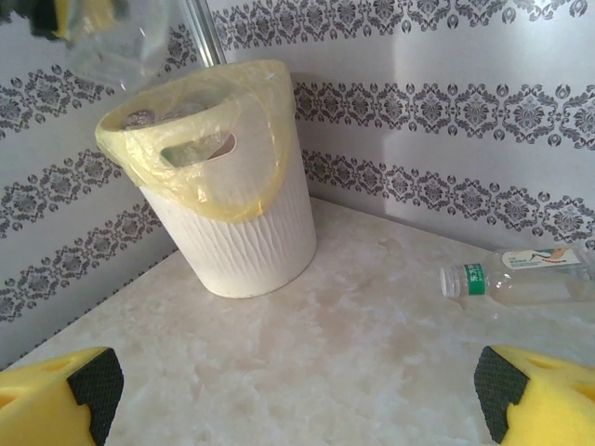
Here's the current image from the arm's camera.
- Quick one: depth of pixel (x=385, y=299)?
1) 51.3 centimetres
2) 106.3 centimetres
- 1
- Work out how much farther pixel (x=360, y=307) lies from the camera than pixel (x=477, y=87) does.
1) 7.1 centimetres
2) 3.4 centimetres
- 1
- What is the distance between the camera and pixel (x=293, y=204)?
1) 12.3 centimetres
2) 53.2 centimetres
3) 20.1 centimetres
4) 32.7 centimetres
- 2
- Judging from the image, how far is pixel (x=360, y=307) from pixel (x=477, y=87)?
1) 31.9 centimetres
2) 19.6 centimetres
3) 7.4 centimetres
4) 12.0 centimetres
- 1
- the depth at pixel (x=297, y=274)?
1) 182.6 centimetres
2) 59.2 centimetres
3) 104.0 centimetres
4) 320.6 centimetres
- 2
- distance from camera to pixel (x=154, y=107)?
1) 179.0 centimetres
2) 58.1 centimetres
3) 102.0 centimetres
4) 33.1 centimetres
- 2
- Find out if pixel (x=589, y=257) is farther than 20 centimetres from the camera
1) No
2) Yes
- 2
